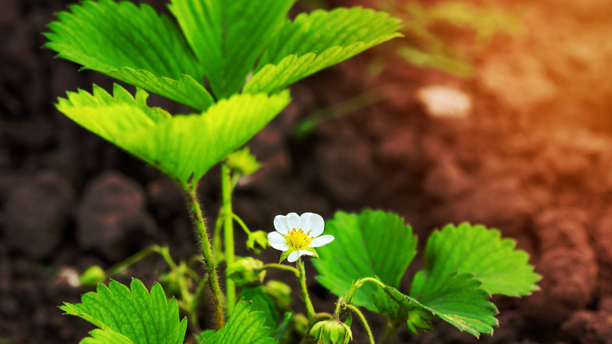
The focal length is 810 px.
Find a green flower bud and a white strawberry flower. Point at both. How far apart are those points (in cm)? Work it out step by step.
Green flower bud: at (246, 272), depth ≈ 26.2 cm
White strawberry flower: at (298, 235), depth ≈ 24.8 cm
Gap across the image ≈ 2.1 cm
Depth gap = 26.2 − 24.8 = 1.4 cm
Straight-line distance = √(gap across the image² + depth gap²) = √(2.1² + 1.4²) = 2.5 cm
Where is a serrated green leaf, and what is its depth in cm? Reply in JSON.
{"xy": [173, 132], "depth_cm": 22.1}
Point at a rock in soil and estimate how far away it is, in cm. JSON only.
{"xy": [114, 217], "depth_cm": 39.1}
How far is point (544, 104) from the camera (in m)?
0.463
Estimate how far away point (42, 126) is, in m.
0.443
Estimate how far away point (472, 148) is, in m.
0.444
